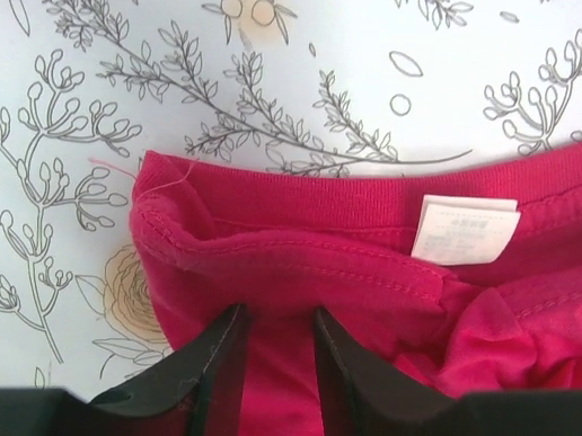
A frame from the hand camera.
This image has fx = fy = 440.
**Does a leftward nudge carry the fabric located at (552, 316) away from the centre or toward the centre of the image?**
toward the centre

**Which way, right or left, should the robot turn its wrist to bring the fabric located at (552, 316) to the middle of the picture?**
right

